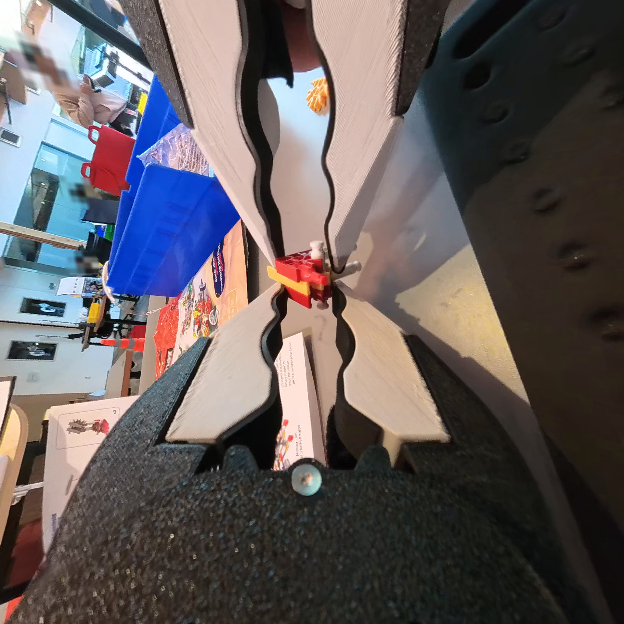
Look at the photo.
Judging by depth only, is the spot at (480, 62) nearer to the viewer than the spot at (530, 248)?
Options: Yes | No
No
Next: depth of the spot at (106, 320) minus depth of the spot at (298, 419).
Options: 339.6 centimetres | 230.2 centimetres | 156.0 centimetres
339.6 centimetres
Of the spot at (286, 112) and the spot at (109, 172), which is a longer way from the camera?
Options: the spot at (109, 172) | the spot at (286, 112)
the spot at (109, 172)
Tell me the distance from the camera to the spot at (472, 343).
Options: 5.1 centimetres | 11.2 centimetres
11.2 centimetres
